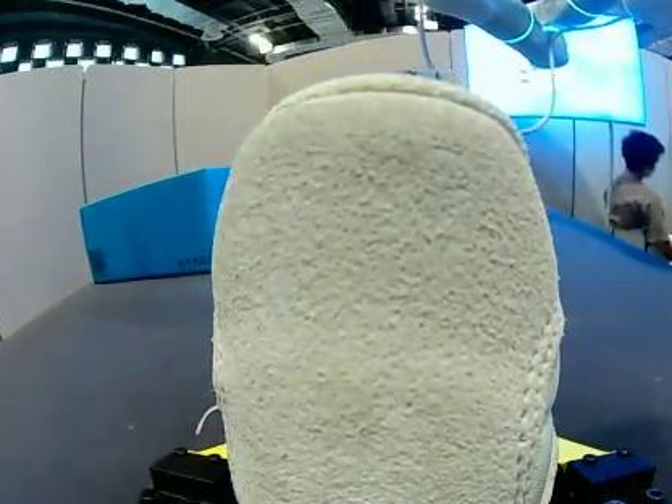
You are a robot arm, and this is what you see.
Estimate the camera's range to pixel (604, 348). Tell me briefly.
The camera is 16.8 centimeters from pixel (604, 348).

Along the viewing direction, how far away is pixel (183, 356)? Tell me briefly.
About 23.4 centimeters.

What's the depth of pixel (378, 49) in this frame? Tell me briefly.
222.5 centimeters.

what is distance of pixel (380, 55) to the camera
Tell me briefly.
The depth is 223.4 centimeters.

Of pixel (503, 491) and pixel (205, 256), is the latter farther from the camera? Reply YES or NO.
YES

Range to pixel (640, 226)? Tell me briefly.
I'd say 127.4 centimeters.

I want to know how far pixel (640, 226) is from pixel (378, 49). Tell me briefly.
I get 210.2 centimeters.

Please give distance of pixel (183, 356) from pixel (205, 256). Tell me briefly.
23.9 centimeters or so.

